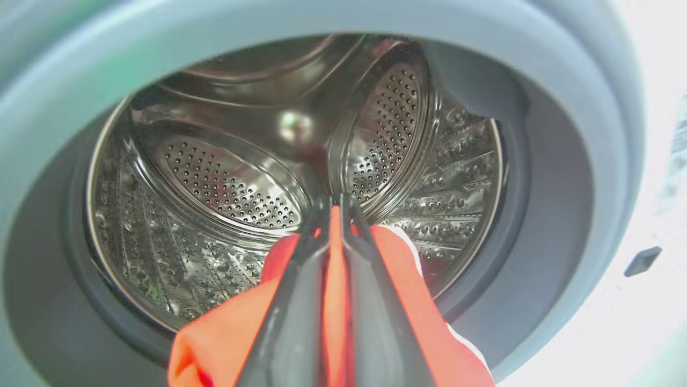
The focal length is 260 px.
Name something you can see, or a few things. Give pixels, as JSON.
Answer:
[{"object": "steel drum", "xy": [225, 183]}]

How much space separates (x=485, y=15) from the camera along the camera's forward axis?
0.234 ft

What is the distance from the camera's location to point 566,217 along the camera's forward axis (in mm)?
166

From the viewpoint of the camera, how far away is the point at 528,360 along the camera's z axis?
0.664 feet

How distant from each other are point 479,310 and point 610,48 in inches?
9.39

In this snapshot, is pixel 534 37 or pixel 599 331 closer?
pixel 534 37

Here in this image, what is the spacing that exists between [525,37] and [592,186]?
103 mm

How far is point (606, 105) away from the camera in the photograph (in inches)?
3.78

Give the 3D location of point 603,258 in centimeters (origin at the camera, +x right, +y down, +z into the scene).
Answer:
(15.6, 4.3, 15.1)

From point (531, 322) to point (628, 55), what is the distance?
7.80 inches

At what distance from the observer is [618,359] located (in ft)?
0.679

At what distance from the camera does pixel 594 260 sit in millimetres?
155

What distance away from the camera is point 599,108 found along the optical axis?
0.097 m

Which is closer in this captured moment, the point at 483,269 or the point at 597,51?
the point at 597,51

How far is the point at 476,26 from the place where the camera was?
7.3 cm

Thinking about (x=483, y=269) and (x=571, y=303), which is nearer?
(x=571, y=303)

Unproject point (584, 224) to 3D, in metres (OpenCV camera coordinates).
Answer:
(0.142, 0.022, 0.150)

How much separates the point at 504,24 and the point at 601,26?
0.033 meters
